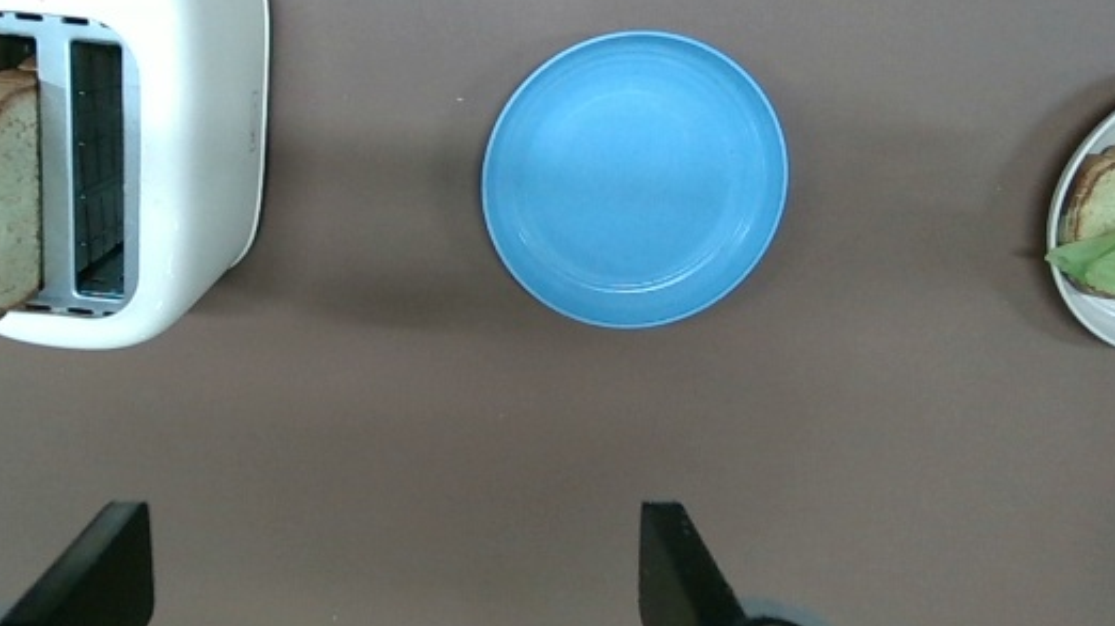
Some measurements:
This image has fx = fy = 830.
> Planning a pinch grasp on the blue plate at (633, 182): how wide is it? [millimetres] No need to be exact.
199 mm
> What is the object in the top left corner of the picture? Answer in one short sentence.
It is a white toaster with a slice of bread in one slot.
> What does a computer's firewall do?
Filters network traffic to block unwanted connections
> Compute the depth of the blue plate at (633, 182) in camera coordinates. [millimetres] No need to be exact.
557 mm
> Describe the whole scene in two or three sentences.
Looking down on a brownish-grey surface, there is a white toaster holding bread on the left and an empty blue plate near the top middle. A white plate with bread and something green and leafy is partly cut off at the right edge. Two dark gripper fingers reach in from the bottom.
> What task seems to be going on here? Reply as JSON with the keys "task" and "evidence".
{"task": "probably making toast or a sandwich", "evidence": "bread in a toaster, an empty plate, and another plate holding bread and a green leaf"}
